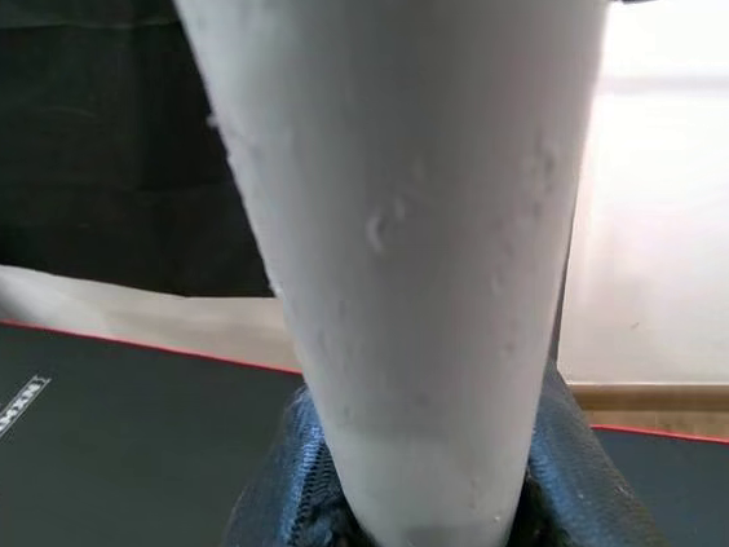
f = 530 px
### How much distance separates the camera from the handle seen at <406, 228>?
Measured from the camera, the handle seen at <406, 228> is 4.3 cm away.

### What is the range offset of the spot at pixel <509, 508> behind the spot at pixel <277, 97>?
Measured from the camera, the spot at pixel <509, 508> sits behind the spot at pixel <277, 97> by 2.4 cm.

### closer to camera: the spot at pixel <308, 109> or the spot at pixel <623, 490>?
Comparing the spot at pixel <308, 109> and the spot at pixel <623, 490>, the smaller distance from the camera belongs to the spot at pixel <308, 109>.

### How far from the camera would you say the spot at pixel <26, 384> is?
The distance between the lens and the spot at pixel <26, 384> is 53.7 cm.

